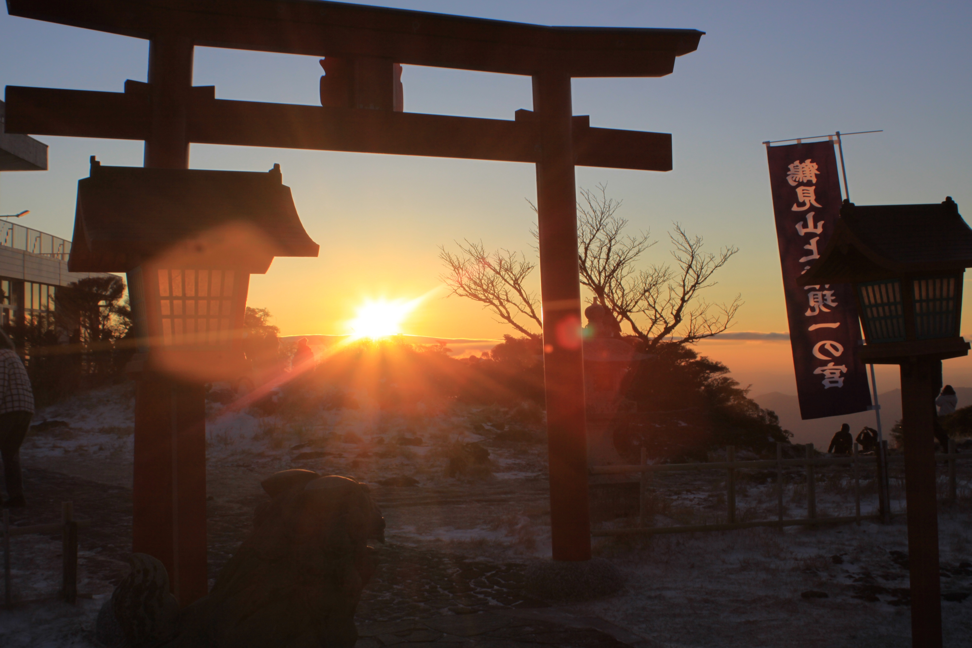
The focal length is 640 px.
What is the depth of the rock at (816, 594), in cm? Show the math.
Edges: (800, 595), (828, 593)
Real size ≈ 24.3 cm
Size in pixels = √((828 - 800)² + (595 - 593)²) = 28 px
Depth = focal length × real size / size in pixels = 640 × 24.3 / 28 = 555.4 cm
